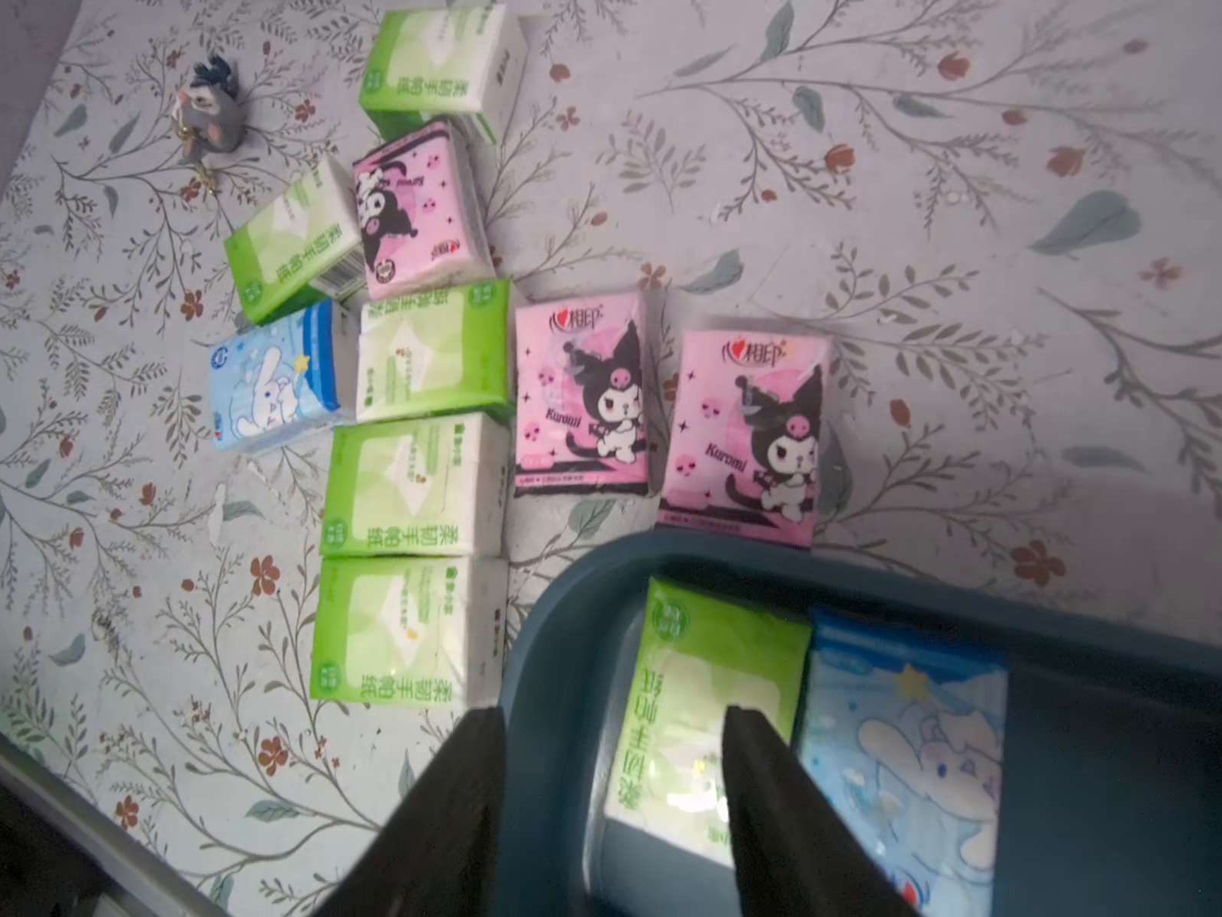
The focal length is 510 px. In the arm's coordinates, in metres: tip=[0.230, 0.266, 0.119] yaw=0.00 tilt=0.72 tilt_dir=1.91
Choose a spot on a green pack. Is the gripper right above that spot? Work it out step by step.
Green pack: at (722, 654)
Where the gripper would land: (679, 669)
Offset right in the picture ≈ 0.013 m
Offset up in the picture ≈ 0.005 m
Picture right, in the arm's axes = (cos(yaw), sin(yaw)) = (cos(0.00), sin(0.00)) = (1.000, 0.000)
Picture up, in the arm's axes = (-sin(yaw), cos(yaw)) = (0.000, 1.000)
Move = offset right × picture right + offset up × picture up = 0.013 × (1.000, 0.000) + 0.005 × (0.000, 1.000) = (0.013, 0.005) m
Goal = tip + move = (0.230, 0.266) + (0.013, 0.005) = (0.243, 0.271) m
Length of the move = √(0.013² + 0.005²) = 0.014 m
Lined up (within 0.02 m)? 0.014 < 0.02, so yes
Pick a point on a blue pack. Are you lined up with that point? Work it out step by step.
Blue pack: at (284, 371)
Where the gripper would land: (679, 669)
Offset right in the picture ≈ -0.183 m
Offset up in the picture ≈ 0.111 m
Picture right, in the arm's axes = (cos(yaw), sin(yaw)) = (cos(0.00), sin(0.00)) = (1.000, 0.000)
Picture up, in the arm's axes = (-sin(yaw), cos(yaw)) = (0.000, 1.000)
Move = offset right × picture right + offset up × picture up = -0.183 × (1.000, 0.000) + 0.111 × (0.000, 1.000) = (-0.183, 0.111) m
Goal = tip + move = (0.230, 0.266) + (-0.183, 0.111) = (0.047, 0.377) m
Length of the move = √((-0.183)² + 0.111²) = 0.214 m
Lined up (within 0.02 m)? 0.214 ≥ 0.02, so no
